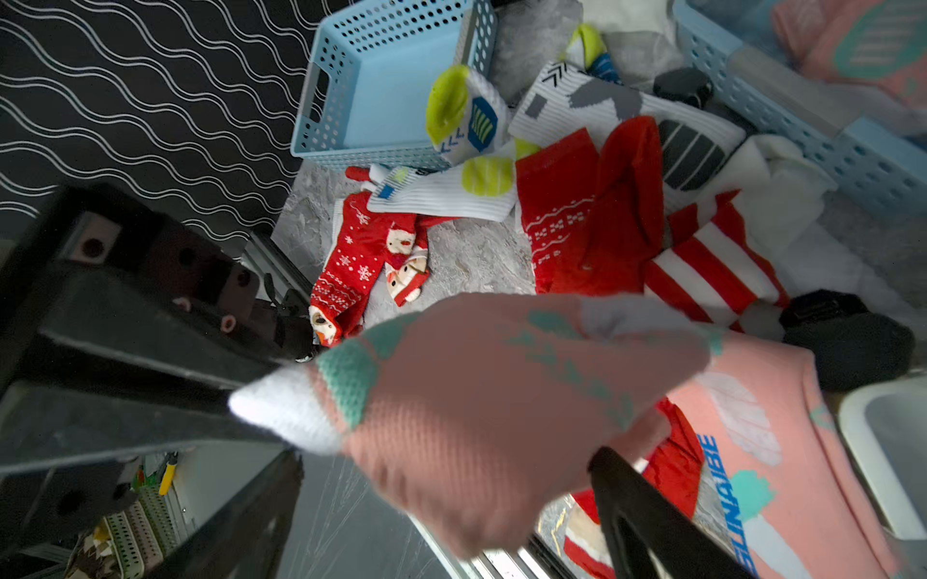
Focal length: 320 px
Depth of the pink lettered sock at column 752, row 451 from the viewer?
A. 208 mm
B. 400 mm
-> A.
How far is the pink lettered sock at column 752, row 451 laterally from where the fingertips are?
A. left by 194 mm
B. right by 194 mm
-> B.
